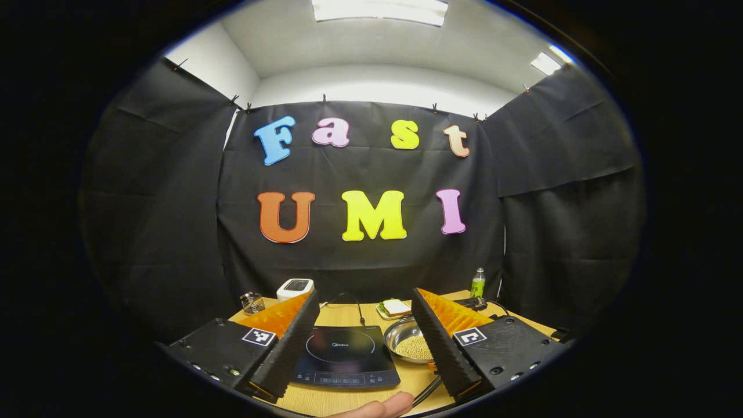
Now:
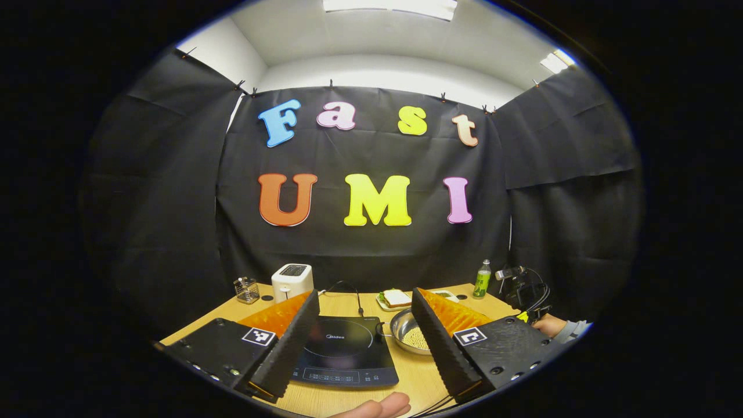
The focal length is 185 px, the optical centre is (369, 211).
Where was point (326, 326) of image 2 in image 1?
[330, 334]
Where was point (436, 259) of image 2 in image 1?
[432, 268]
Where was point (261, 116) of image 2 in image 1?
[257, 133]
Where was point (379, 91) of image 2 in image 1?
[372, 105]
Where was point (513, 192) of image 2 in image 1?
[506, 200]
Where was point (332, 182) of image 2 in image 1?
[329, 199]
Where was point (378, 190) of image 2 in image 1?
[374, 206]
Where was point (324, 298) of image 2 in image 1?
[327, 309]
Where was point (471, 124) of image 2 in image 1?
[463, 134]
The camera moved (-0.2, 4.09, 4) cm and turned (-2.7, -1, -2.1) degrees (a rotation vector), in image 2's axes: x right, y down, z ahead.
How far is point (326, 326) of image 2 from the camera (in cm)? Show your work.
Same point in image 1: (330, 334)
Lens distortion: too large to triangulate
Depth ≈ 41.8 cm
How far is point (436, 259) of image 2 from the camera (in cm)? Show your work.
Same point in image 1: (432, 268)
Lens distortion: too large to triangulate
Depth ≈ 90.5 cm
